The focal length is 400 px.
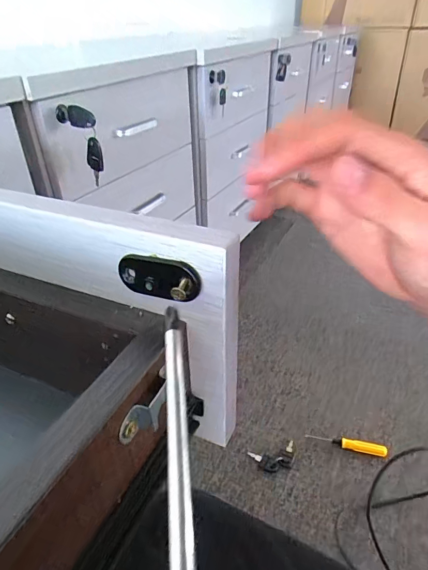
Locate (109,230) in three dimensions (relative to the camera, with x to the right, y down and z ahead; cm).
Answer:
(-4.8, -2.5, 18.1)

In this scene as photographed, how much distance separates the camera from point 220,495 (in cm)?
58.8

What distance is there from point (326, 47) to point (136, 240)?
1548 mm

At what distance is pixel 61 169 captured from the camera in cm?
53.1

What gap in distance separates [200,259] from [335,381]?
27.50 inches

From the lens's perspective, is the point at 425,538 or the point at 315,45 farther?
the point at 315,45

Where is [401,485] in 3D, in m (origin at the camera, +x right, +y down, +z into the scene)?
(0.283, 0.303, 0.597)

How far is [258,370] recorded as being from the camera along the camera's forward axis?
787 millimetres

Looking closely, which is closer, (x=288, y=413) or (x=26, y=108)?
(x=26, y=108)

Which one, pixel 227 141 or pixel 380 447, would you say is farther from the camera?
pixel 227 141

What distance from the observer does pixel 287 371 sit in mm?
799

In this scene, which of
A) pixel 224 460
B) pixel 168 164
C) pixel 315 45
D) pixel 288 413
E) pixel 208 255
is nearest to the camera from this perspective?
pixel 208 255

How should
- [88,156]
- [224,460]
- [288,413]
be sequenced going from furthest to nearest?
[288,413] > [224,460] > [88,156]

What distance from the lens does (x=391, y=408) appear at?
731 millimetres

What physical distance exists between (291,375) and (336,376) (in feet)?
0.302

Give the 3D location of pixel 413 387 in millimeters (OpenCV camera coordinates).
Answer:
(385, 198, 764)

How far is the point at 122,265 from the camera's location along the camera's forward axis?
0.614 ft

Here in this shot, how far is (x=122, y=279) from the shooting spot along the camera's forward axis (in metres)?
0.190

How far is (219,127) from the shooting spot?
87.1 centimetres

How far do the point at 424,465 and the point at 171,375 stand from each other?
2.177 feet

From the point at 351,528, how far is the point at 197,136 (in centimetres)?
73.3

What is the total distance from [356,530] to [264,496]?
0.131 meters

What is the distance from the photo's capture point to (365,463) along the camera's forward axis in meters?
0.630
